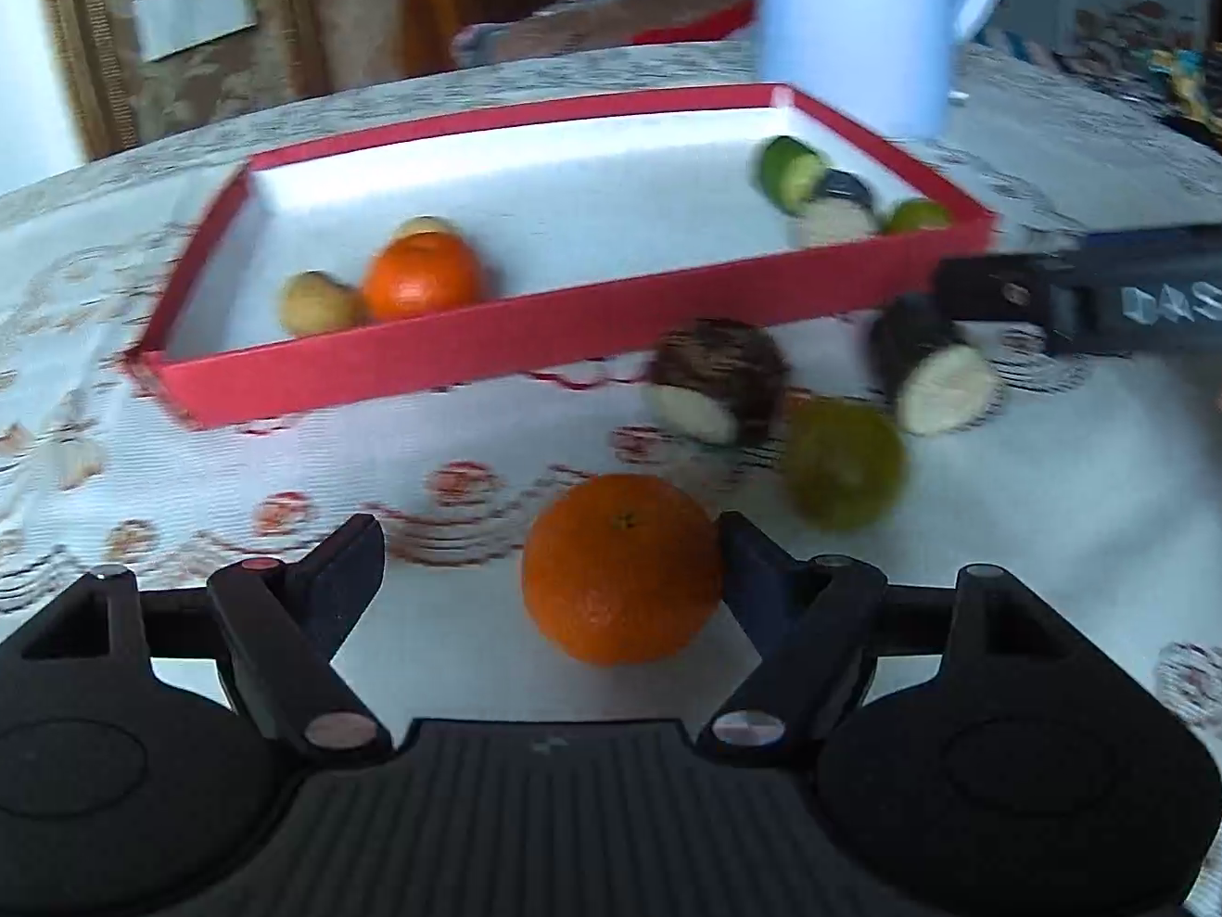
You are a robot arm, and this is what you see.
what is distance of the orange seen at (623, 565) to the camera
(in inches)
Answer:
about 5 inches
What distance separates the white electric kettle seen at (859, 21) from the camera in inches?
Answer:
about 15 inches
Exceeds 4 inches in width: the orange seen at (623, 565)? Answer yes or no.
Answer:
no
